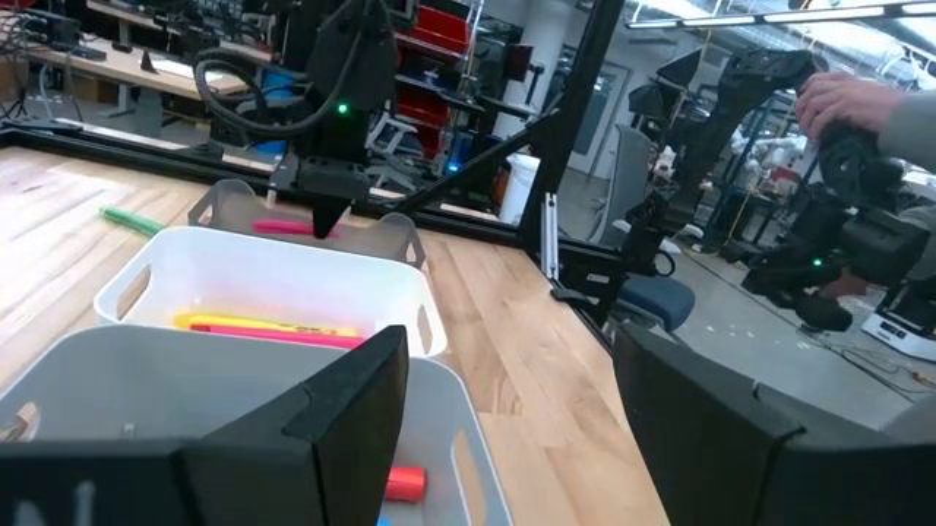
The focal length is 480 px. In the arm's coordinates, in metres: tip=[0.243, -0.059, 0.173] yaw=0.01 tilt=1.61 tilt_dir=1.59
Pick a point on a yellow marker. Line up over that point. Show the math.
Yellow marker: pixel (196, 319)
Going straight down, the gripper lands: below the picture
Offset right in the picture ≈ -0.185 m
Offset up in the picture ≈ 0.235 m
Picture right, in the arm's axes = (cos(yaw), sin(yaw)) = (cos(0.01), sin(0.01)) = (1.000, 0.010)
Picture up, in the arm's axes = (-sin(yaw), cos(yaw)) = (-0.010, 1.000)
Move = offset right * picture right + offset up * picture up = -0.185 * (1.000, 0.010) + 0.235 * (-0.010, 1.000) = (-0.187, 0.233) m
Goal = tip + move = (0.243, -0.059) + (-0.187, 0.233) = (0.056, 0.174) m
Length of the move = sqrt((-0.187)^2 + 0.233^2) = 0.299 m
Lined up before the move (within 0.02 m)? 0.299 >= 0.02, so no
